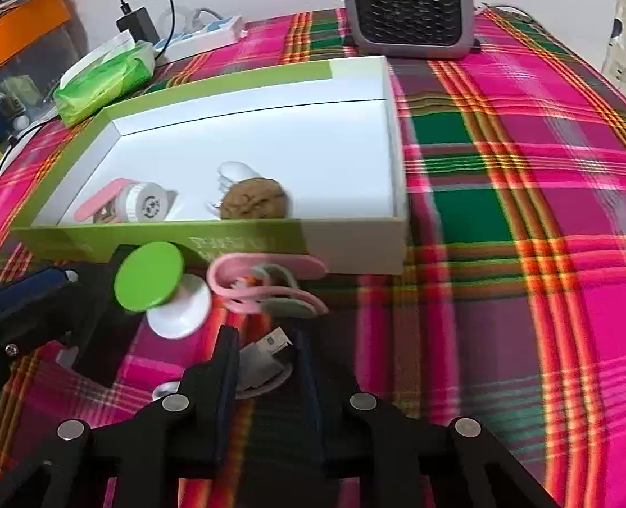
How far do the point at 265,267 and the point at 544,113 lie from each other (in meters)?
0.232

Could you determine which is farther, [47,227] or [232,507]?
[47,227]

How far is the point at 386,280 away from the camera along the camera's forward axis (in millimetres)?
144

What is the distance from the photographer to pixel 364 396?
0.083 meters

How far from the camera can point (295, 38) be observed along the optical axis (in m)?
0.360

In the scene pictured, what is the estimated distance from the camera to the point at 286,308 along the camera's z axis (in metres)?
0.132

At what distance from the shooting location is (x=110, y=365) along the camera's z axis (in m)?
0.128

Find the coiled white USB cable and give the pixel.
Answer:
(263, 356)

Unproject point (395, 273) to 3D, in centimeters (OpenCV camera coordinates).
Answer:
(3.5, 0.8, 14.3)

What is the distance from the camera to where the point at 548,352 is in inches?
4.38

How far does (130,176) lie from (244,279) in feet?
0.505

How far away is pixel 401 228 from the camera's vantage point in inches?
4.74

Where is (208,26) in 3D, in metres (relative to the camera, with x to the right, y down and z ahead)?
(-0.140, -0.333, 0.406)

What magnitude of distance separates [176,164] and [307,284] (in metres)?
0.140

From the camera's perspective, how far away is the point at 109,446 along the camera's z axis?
5.9 centimetres

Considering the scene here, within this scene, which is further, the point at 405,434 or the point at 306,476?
the point at 306,476

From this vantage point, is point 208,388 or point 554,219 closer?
point 208,388

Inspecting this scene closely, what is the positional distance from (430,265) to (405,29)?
0.742ft
